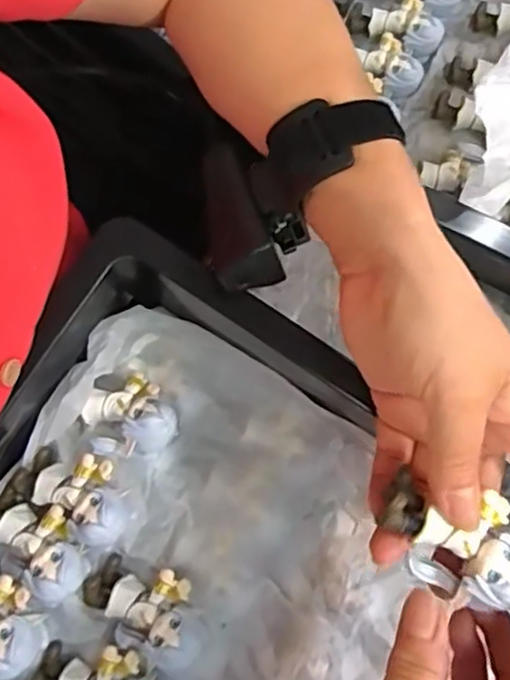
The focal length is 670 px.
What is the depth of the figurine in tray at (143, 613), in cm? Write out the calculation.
Endpoints: (87, 579), (198, 649)
Actual span ≈ 6.4 cm
Span in pixels = sqrt((198 - 87)^2 + (649 - 579)^2) = 131 px
Distance from the camera = focal length * actual span / span in pixels = 670 * 6.4 / 131 = 32.7 cm
